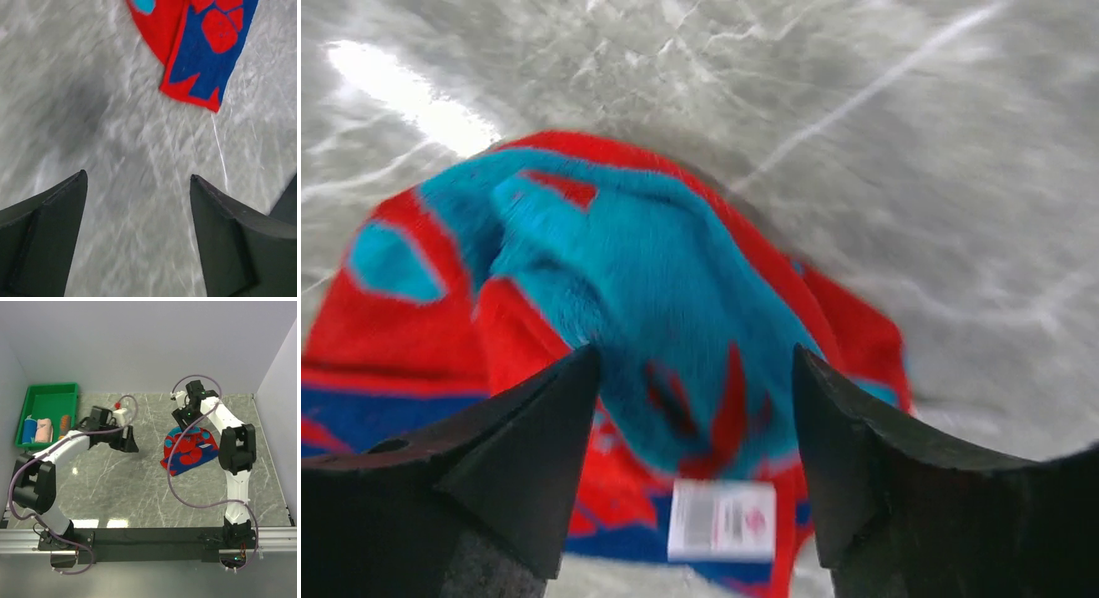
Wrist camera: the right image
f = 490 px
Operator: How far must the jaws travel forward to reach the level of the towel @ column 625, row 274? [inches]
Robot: 0.8
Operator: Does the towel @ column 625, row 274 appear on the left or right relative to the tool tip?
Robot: left
